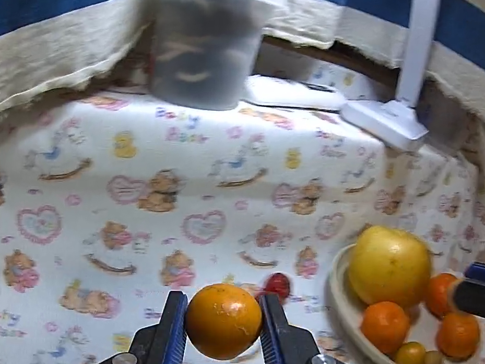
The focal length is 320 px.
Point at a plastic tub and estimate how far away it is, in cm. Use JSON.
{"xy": [214, 9], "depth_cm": 17.9}
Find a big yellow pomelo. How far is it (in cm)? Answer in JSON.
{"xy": [391, 261], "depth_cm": 24.9}
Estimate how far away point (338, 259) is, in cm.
31.0
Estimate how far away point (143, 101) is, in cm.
21.4
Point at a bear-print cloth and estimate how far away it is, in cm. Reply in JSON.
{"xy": [22, 247], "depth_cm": 21.5}
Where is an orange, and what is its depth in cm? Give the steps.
Pixel: (222, 320)
Endpoints: (194, 345), (250, 295)
Size in pixels = √((250 - 194)² + (345 - 295)²) = 75 px
Actual size ≈ 2.7 cm
Distance = focal length · actual size / size in pixels = 320 · 2.7 / 75 = 11.5 cm
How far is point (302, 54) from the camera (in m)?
0.327
